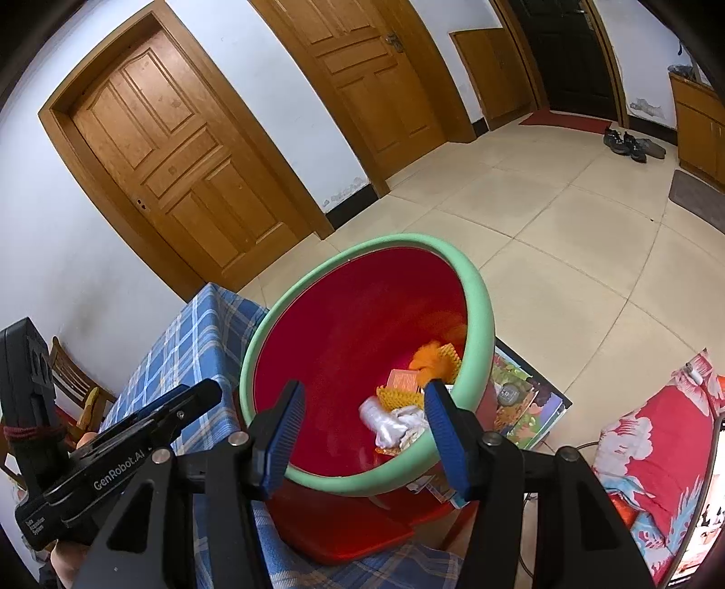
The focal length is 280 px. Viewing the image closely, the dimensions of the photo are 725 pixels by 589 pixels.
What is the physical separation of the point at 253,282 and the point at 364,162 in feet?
3.448

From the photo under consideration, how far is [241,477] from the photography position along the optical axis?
2.41 inches

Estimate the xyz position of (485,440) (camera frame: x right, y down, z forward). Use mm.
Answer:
(37, 38, 72)

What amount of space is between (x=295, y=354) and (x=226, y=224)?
1.570 m

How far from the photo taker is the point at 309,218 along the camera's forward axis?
1.541m

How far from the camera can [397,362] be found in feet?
1.404

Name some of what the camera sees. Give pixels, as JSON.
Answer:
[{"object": "red floral cloth", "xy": [657, 449]}]

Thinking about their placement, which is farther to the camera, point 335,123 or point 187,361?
point 335,123

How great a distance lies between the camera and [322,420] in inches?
13.36

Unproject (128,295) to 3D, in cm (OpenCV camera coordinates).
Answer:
(-141.0, -11.7, 122.2)

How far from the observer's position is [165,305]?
137.8 centimetres

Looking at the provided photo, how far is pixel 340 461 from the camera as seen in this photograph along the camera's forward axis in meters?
0.310

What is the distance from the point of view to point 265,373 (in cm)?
28.8

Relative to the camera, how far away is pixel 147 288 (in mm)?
1273

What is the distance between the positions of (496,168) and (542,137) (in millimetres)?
608

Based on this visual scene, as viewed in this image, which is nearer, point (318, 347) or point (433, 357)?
point (318, 347)

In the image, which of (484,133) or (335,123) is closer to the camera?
(335,123)

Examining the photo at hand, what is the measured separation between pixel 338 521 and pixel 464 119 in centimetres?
225.4
